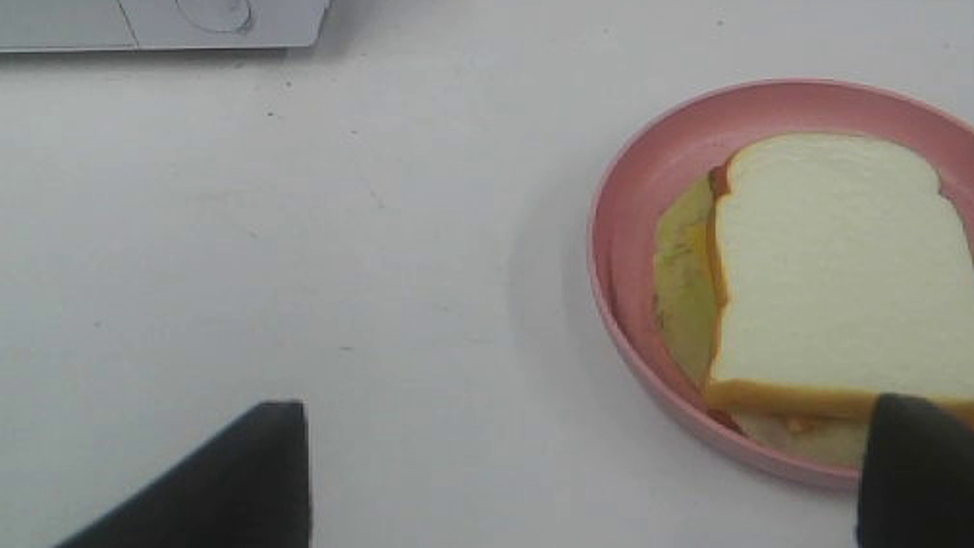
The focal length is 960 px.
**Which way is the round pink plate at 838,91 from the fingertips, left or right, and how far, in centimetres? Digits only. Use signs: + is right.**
13.0

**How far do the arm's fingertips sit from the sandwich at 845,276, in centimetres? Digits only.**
27.1

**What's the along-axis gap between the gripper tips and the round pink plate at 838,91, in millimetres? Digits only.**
357

